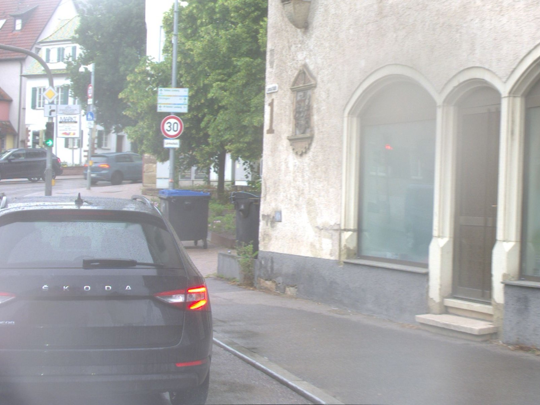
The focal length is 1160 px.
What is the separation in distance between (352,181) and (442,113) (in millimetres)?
1997

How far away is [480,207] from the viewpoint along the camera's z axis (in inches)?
483

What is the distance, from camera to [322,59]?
50.5 ft

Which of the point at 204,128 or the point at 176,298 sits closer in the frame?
the point at 176,298

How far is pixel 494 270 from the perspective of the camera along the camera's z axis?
11.5 m

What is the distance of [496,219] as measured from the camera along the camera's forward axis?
1149cm

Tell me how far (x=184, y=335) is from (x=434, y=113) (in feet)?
22.2

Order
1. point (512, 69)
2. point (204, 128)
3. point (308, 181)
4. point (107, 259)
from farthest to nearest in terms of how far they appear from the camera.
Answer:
1. point (204, 128)
2. point (308, 181)
3. point (512, 69)
4. point (107, 259)

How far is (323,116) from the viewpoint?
50.0 feet

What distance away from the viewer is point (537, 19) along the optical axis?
35.0 feet

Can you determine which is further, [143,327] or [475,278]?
[475,278]

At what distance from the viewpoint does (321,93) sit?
15.3 metres

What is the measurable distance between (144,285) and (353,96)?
8.05m

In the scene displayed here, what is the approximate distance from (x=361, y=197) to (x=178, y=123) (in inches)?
635

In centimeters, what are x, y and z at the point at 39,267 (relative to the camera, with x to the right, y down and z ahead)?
(-132, 37, 662)

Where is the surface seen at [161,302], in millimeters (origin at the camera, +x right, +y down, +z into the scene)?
(-648, 591, 6915)

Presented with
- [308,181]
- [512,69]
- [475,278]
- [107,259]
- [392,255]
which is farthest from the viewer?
[308,181]

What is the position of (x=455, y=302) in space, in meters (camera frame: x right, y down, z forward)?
(1.94, 1.04, 12.08)

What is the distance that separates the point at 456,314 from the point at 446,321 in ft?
1.03

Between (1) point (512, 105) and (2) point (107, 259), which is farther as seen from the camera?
(1) point (512, 105)

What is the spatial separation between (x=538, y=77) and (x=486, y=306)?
92.7 inches

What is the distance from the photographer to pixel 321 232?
15.3 m

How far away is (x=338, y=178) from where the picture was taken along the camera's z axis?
14.8 m
